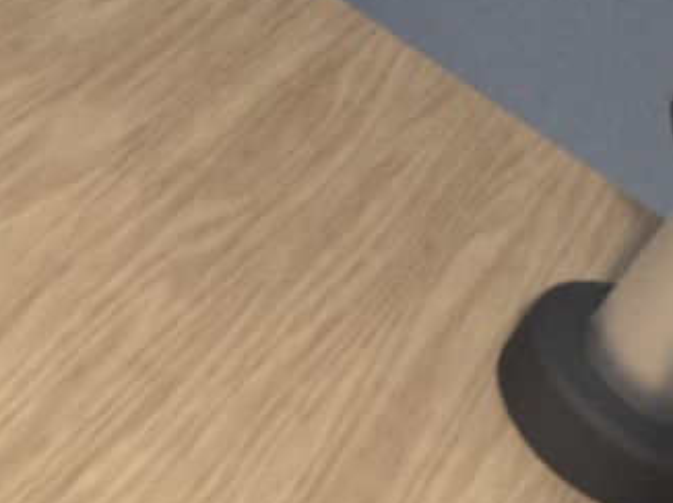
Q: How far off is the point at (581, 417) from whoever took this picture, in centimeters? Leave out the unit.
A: 68.7
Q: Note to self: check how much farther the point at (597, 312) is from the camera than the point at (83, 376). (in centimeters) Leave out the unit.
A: 9.8
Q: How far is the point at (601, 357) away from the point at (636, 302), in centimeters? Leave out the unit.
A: 2.8
